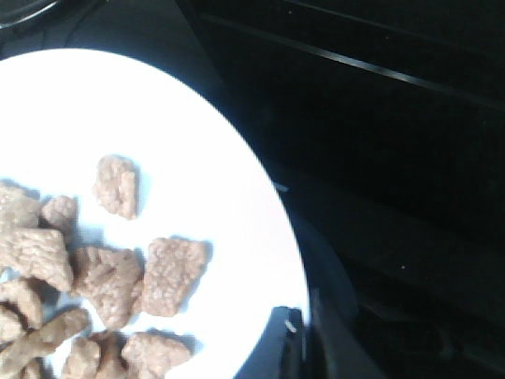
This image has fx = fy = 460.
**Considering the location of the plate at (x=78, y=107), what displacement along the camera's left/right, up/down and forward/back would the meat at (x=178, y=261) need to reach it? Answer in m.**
0.033 meters to the left / 0.053 meters up / 0.001 meters back

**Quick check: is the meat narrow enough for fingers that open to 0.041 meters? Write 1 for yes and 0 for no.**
1

